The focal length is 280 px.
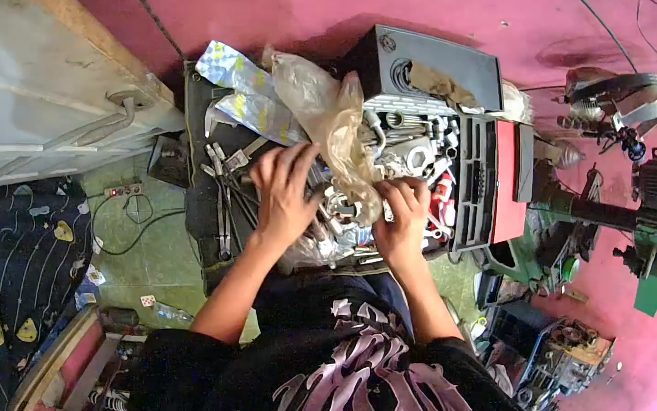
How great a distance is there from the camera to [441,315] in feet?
1.28

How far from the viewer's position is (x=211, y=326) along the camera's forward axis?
374 mm

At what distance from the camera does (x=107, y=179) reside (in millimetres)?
1099

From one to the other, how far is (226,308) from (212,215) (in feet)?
0.77

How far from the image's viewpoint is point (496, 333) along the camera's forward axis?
1.83m

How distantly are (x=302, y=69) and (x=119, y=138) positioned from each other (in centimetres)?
69.1

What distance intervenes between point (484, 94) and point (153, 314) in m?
1.61

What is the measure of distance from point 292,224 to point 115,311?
1403 mm

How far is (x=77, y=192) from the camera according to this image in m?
0.97

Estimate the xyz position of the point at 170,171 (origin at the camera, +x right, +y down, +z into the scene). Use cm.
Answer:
(-58.3, -12.8, 92.2)

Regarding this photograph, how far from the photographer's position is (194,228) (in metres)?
0.55

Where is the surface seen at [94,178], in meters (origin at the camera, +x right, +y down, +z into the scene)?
(-1.167, -0.137, 1.039)

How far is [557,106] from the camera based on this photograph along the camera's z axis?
124.7cm

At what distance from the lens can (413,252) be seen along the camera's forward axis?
1.273 ft

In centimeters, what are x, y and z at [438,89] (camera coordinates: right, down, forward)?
(18.6, -19.3, 41.6)

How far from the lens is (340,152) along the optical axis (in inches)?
15.85
